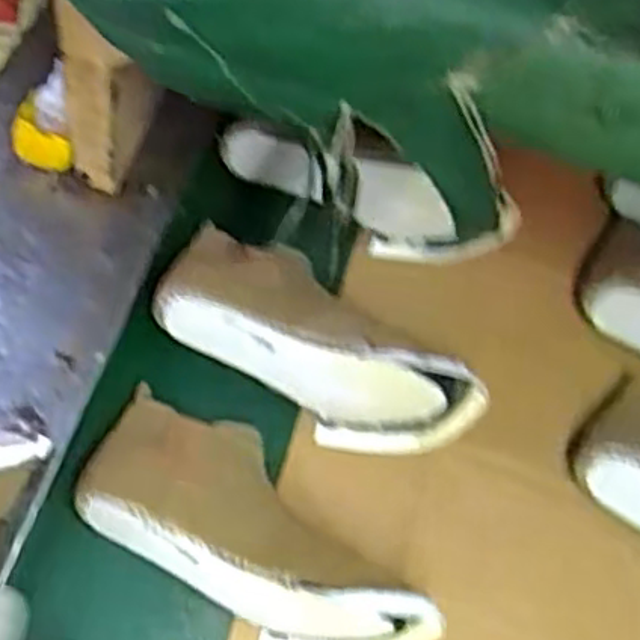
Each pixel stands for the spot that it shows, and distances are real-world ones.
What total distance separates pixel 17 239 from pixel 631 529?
1.989 feet

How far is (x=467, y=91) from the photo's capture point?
1.817 ft

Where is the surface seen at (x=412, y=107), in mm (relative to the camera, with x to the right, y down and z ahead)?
(58, -139, 574)

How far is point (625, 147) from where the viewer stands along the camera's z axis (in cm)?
55.5

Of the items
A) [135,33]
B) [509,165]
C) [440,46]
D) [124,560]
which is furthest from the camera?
[509,165]

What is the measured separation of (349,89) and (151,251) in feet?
0.970

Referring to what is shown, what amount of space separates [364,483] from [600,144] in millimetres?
378

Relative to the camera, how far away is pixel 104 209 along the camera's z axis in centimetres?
81.3

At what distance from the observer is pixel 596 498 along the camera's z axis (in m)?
0.821

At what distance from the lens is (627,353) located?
89.6 centimetres

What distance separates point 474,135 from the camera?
1.867 feet

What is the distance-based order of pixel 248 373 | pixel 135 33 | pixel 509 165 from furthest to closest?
pixel 509 165, pixel 248 373, pixel 135 33

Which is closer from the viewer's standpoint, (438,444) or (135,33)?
(135,33)

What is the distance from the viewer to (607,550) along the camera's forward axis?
2.702 feet

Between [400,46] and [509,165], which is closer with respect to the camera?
[400,46]

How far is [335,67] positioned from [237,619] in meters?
0.450

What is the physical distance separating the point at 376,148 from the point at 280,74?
0.294m

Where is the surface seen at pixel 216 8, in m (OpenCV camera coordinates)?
(-0.067, -0.202, 0.545)

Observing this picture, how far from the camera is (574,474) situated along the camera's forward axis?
818mm

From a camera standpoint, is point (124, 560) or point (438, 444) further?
point (438, 444)

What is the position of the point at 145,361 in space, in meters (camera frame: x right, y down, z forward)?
(-0.159, 0.037, 0.777)

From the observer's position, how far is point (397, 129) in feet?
1.941

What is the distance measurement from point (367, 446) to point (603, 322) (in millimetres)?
263
